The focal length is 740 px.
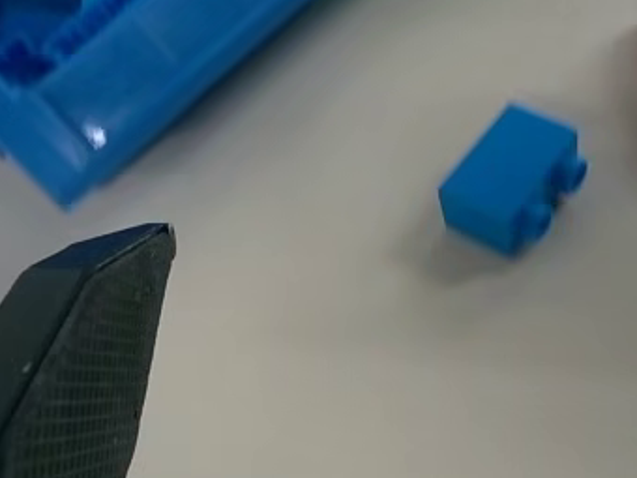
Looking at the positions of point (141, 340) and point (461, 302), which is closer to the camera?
point (141, 340)

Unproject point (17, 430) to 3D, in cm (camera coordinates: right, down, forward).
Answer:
(-2.4, 1.5, 6.2)

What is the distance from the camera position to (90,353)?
0.245 ft

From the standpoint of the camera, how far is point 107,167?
19.0 centimetres

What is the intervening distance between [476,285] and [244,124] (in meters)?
0.09

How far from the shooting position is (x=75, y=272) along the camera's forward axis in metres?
0.08

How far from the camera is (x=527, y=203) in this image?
162mm

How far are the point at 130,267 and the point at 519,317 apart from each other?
3.75 inches

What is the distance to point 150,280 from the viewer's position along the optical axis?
0.10 metres

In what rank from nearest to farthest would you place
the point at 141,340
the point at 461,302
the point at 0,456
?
the point at 0,456 → the point at 141,340 → the point at 461,302

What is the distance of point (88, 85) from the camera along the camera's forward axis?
0.19 meters

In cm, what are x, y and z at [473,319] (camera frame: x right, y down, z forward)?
(3.3, 1.7, 15.8)

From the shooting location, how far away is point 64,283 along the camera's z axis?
0.249ft

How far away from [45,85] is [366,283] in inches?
3.62

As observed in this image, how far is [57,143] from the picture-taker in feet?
0.60

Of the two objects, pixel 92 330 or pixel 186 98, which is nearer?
pixel 92 330

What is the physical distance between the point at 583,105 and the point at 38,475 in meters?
0.16

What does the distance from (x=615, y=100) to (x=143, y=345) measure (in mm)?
143

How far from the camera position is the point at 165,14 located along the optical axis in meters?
0.19

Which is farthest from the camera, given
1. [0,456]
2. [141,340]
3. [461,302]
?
[461,302]

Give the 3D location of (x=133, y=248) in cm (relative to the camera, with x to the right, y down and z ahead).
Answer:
(-2.2, 0.1, 8.9)
